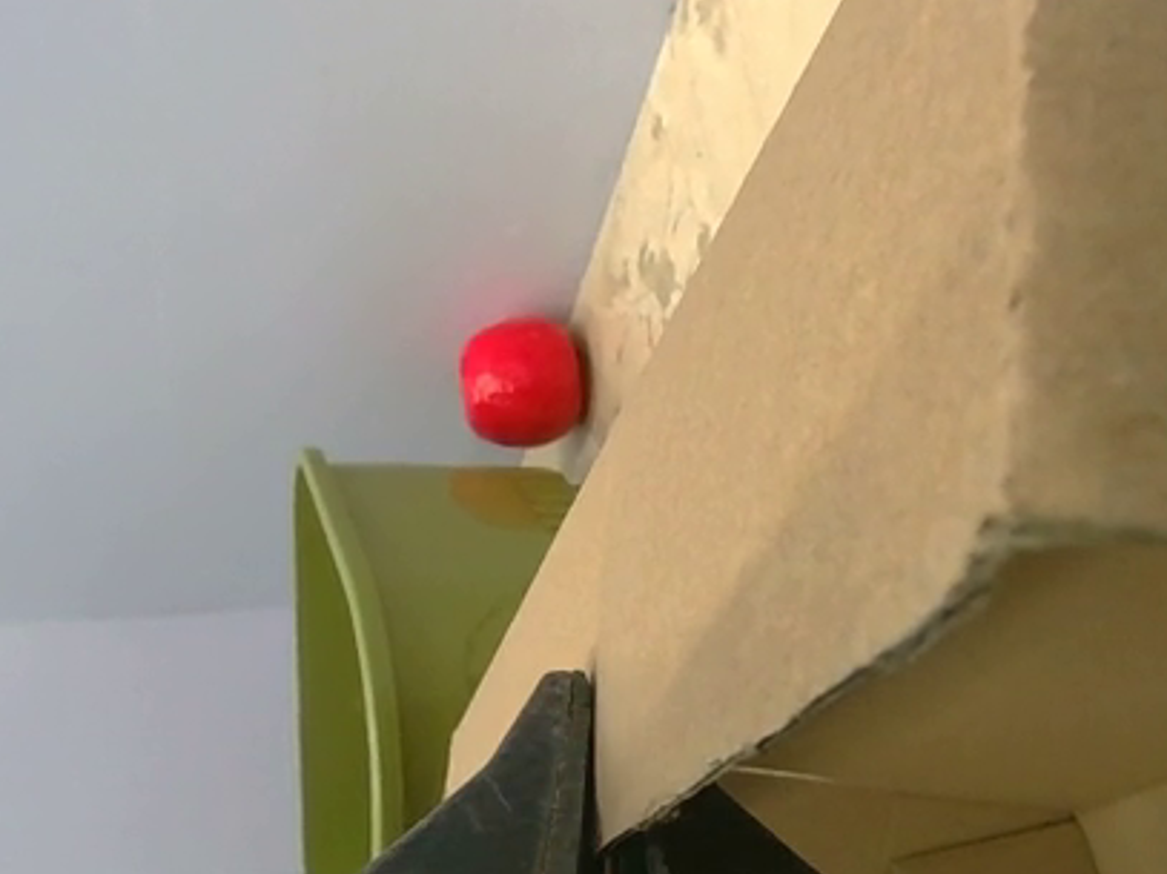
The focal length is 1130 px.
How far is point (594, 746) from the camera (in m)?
0.122
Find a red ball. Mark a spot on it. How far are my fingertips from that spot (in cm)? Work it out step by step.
Where the fingertips would meet: pixel (602, 706), depth ~ 14.9 cm
Red ball: pixel (523, 373), depth ~ 63.6 cm
Ahead = object depth - fingertip depth = 63.6 - 14.9 = 48.7 cm
Right of the fingertips ~ -4.9 cm
Down from the fingertips ~ -12.9 cm
Total distance = sqrt(ahead**2 + right**2 + down**2) = sqrt(48.7**2 + (-4.9)**2 + (-12.9)**2) = 50.6 cm
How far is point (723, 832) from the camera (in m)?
0.092
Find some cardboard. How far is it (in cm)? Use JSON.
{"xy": [1045, 482], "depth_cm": 5.2}
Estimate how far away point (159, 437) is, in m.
0.695
